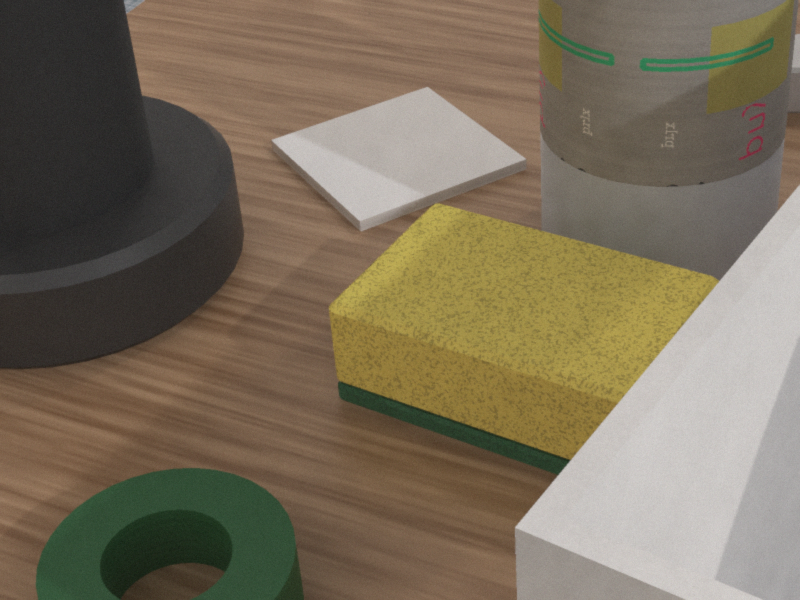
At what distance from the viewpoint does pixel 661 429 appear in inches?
9.42

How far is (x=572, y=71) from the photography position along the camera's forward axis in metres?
0.427

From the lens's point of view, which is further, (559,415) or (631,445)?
(559,415)

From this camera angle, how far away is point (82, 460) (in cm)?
41.3

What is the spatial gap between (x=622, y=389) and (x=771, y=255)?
4.31 inches

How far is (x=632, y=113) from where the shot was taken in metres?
0.422

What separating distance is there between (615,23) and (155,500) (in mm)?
179

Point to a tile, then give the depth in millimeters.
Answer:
(397, 157), 527 millimeters

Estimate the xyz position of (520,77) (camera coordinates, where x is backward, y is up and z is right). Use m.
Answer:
(-0.579, 0.087, 0.047)

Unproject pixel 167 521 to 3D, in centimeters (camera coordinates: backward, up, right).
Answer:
(-36.9, -5.5, -5.8)

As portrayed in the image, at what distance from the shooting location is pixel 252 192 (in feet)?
1.715

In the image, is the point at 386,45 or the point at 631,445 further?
the point at 386,45

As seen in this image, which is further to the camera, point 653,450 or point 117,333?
point 117,333

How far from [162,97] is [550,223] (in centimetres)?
19.1

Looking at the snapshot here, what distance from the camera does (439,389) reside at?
0.400m

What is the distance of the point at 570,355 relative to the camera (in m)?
0.381

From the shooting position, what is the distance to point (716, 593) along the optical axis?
0.660ft

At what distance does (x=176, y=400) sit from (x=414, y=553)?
0.096 meters
